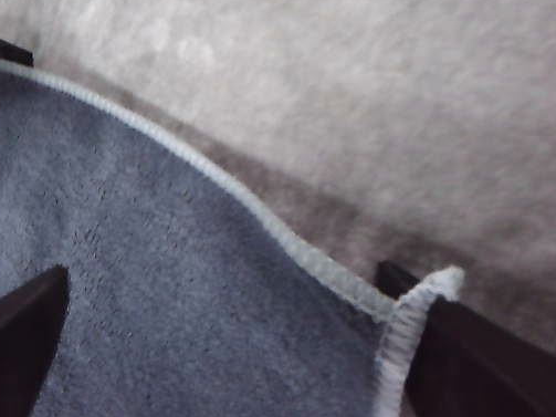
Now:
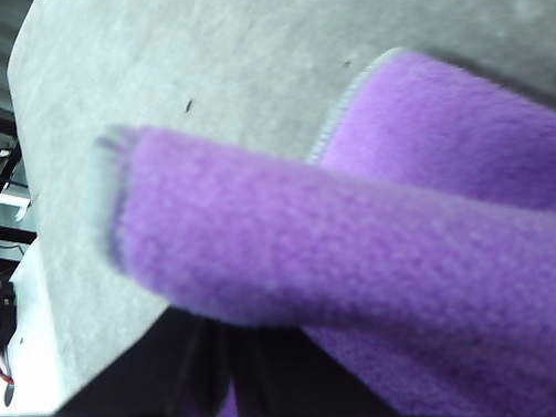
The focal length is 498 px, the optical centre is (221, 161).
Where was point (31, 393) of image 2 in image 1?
out of view
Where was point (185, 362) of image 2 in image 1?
on the gripper
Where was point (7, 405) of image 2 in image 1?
out of view
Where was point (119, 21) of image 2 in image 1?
out of view
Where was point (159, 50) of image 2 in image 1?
out of view
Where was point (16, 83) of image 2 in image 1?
out of view
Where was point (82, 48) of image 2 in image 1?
out of view
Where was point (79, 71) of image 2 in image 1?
out of view
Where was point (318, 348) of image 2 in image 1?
on the gripper
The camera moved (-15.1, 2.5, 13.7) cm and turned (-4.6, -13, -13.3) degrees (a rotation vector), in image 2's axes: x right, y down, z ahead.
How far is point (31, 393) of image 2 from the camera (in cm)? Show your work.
Match in image 1: out of view, so can't triangulate
Estimated depth ≈ 34.7 cm
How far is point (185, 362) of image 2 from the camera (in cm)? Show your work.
Match in image 1: it moves with the camera, so can't triangulate
Estimated depth ≈ 8.0 cm
